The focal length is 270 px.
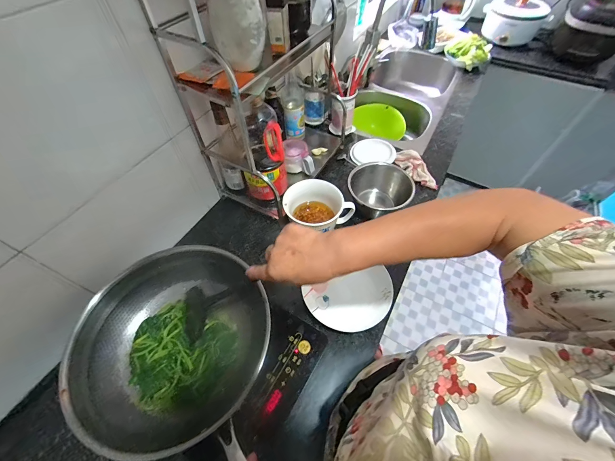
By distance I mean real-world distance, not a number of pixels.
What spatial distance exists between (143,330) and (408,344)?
1.216m

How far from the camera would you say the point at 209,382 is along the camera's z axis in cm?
46.7

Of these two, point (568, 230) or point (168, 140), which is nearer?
point (568, 230)

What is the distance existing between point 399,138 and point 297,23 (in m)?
0.630

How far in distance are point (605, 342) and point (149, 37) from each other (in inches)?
27.68

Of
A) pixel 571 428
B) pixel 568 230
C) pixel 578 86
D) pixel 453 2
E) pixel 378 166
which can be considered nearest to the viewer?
pixel 571 428

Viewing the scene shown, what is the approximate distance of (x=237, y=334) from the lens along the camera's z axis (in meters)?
0.516

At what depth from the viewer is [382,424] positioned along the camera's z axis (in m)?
0.271

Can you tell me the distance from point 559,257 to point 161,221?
700 millimetres

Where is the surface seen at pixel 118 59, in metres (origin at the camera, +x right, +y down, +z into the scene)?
(-0.318, -0.288, 0.452)

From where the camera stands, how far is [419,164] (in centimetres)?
83.7

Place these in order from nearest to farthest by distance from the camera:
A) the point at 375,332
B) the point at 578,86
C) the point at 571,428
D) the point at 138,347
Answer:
the point at 571,428
the point at 138,347
the point at 375,332
the point at 578,86

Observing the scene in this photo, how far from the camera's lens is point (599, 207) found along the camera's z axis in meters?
1.118

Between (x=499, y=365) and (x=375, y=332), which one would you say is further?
(x=375, y=332)

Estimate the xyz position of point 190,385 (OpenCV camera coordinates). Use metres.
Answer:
(-0.200, 0.266, 0.461)

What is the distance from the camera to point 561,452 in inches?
6.96

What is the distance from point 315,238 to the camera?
13.40 inches

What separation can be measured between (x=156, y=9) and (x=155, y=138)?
21.9 cm

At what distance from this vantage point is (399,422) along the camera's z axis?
0.851 feet

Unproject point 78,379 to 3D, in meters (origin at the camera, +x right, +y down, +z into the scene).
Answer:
(-0.366, 0.238, 0.429)

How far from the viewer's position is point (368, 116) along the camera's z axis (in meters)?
1.155

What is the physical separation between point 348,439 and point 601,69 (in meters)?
1.617

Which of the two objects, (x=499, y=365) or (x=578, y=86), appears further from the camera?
(x=578, y=86)
